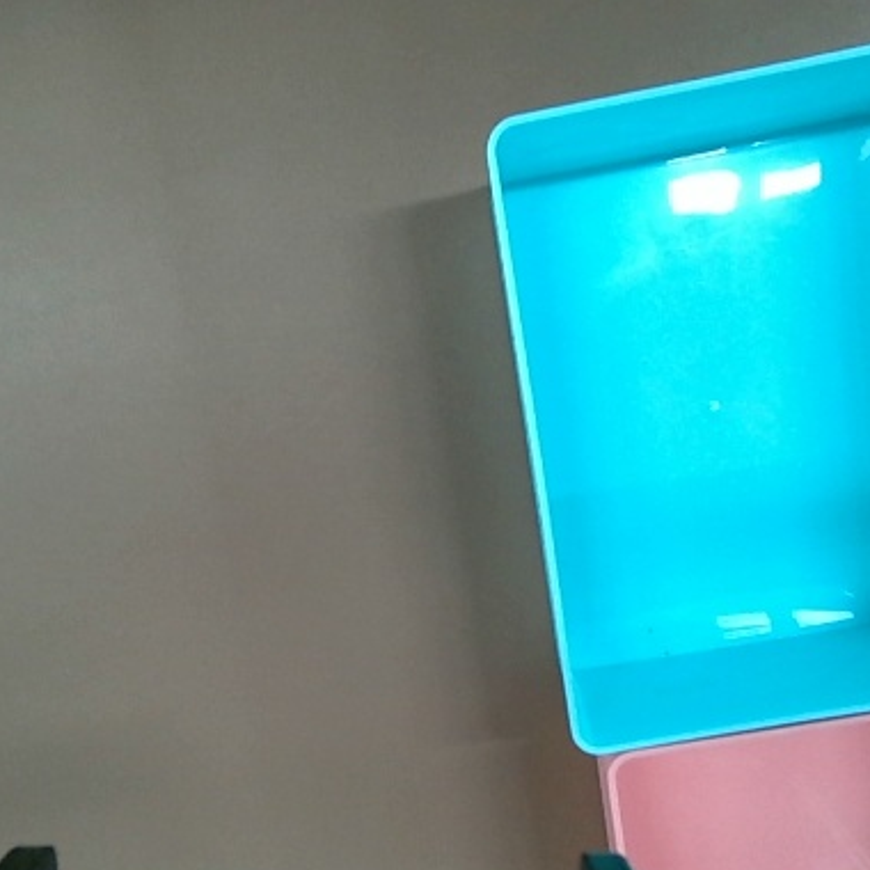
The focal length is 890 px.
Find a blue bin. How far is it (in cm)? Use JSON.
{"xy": [763, 266], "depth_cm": 51.0}
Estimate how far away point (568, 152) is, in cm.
46.5
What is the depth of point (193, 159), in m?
0.51
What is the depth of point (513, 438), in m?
0.53
